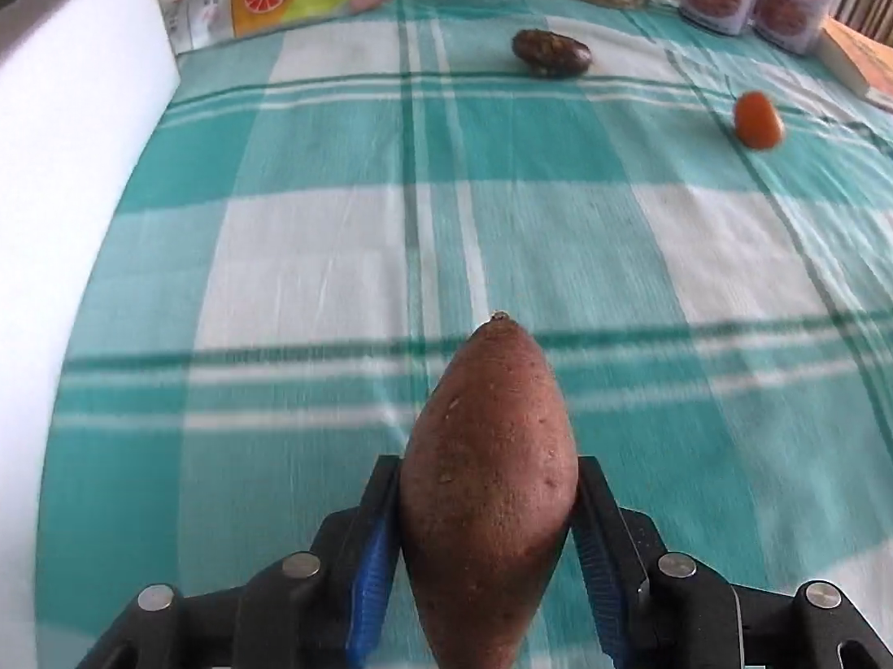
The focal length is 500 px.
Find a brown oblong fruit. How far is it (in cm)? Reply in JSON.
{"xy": [488, 471], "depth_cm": 9.6}
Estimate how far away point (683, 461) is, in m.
0.146
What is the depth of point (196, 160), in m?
0.202
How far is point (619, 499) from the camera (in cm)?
13.9
